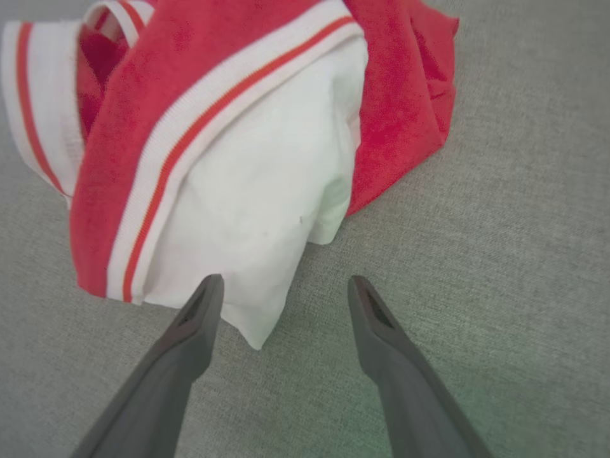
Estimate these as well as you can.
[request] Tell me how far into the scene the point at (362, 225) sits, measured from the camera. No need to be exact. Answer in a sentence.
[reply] In camera coordinates, the point at (362, 225) has a depth of 15 cm.
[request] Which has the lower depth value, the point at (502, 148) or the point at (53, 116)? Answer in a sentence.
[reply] Checking the point at (502, 148) against the point at (53, 116), the one with less depth is the point at (53, 116).
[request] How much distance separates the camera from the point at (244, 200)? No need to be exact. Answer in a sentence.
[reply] In camera coordinates, the point at (244, 200) has a depth of 10 cm.
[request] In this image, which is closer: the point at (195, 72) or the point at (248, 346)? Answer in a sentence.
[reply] In this photo, of the point at (195, 72) and the point at (248, 346), the one closer to the camera is the point at (195, 72).
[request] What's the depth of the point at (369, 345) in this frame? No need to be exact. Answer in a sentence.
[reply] The camera is separated from the point at (369, 345) by 9 cm.
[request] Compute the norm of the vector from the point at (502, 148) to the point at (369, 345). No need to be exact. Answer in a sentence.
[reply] The distance separating the point at (502, 148) and the point at (369, 345) is roughly 12 cm.
